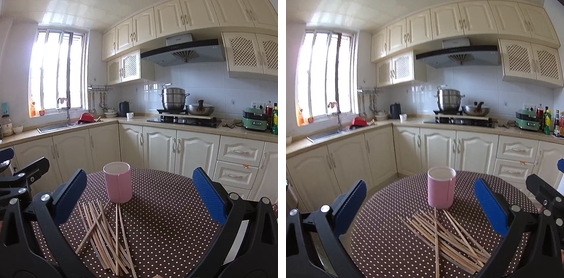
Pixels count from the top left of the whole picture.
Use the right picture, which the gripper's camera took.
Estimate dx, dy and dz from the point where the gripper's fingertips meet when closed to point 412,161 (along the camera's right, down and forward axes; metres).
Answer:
(-0.163, 0.277, 1.658)

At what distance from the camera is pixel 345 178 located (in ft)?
4.145

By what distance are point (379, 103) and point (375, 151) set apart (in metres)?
1.107

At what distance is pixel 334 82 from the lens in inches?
58.81

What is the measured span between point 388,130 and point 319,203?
1.322 metres

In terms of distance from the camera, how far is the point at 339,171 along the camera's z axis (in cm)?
117.7

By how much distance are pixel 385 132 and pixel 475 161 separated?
1.212m

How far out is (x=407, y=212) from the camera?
36.2 cm

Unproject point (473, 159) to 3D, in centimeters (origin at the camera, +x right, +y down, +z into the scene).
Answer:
(51.0, 20.7, 129.4)

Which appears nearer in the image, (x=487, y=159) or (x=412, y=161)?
(x=487, y=159)

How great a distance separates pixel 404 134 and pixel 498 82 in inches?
59.84

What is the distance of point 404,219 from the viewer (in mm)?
335

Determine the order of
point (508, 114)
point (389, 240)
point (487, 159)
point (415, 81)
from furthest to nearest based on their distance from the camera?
point (415, 81), point (508, 114), point (487, 159), point (389, 240)

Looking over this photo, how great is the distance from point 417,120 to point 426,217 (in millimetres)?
1526

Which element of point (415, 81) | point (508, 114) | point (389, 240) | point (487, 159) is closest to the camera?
point (389, 240)

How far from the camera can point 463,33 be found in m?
1.187

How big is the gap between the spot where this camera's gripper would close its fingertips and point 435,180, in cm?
24.2

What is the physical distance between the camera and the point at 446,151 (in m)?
1.434

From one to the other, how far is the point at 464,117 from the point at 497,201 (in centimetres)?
145.9

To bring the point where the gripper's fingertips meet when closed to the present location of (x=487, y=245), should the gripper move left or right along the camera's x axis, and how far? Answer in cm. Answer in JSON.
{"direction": "right", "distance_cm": 17.1}

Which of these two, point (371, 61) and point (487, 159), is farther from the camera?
point (371, 61)

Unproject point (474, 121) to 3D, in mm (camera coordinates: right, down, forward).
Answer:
(579, -207, 1449)

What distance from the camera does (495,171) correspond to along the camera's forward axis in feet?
4.015

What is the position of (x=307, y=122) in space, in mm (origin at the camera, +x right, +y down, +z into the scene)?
(-1552, -240, 1216)

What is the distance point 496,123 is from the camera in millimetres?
1494

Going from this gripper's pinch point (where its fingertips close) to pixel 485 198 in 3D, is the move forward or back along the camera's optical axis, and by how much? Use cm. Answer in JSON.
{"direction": "back", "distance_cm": 4.0}

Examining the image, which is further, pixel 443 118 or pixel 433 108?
pixel 433 108
